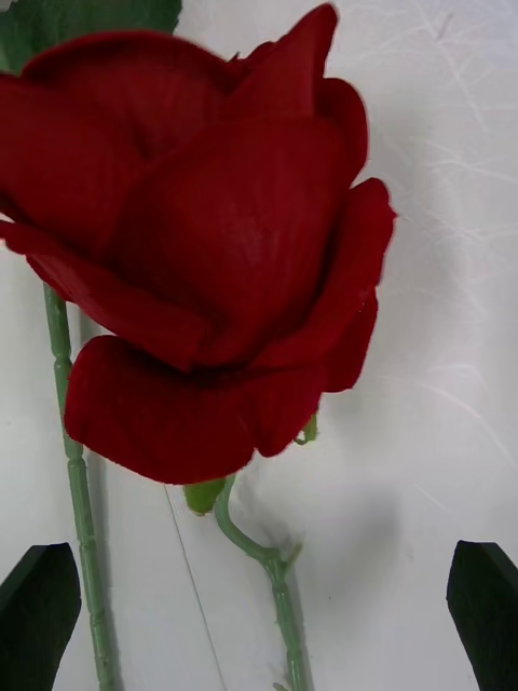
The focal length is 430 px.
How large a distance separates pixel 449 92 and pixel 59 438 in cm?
15.2

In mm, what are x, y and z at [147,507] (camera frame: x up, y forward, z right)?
(-55, 144, -36)

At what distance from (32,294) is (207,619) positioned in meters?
0.128

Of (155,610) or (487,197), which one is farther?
(155,610)

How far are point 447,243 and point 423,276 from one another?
1.0 cm

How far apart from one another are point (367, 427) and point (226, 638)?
0.097 meters

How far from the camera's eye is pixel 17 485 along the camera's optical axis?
149 millimetres

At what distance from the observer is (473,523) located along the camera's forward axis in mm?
130

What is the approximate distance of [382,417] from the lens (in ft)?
0.413

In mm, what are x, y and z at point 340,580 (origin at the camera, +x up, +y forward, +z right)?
(-78, 141, 29)

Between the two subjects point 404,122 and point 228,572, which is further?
point 228,572

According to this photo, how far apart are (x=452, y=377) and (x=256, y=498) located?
2.80 inches

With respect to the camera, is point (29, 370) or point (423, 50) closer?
point (423, 50)

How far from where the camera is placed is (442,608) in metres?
0.139

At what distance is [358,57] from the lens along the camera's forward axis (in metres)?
0.105

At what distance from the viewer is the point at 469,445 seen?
0.124 meters

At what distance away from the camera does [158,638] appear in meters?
0.157

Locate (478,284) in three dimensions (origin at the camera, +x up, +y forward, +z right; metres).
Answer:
(0.017, 0.114, 0.061)

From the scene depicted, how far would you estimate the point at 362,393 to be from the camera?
125 millimetres

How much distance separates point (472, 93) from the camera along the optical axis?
10.3 centimetres

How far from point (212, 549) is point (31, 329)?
0.094 meters
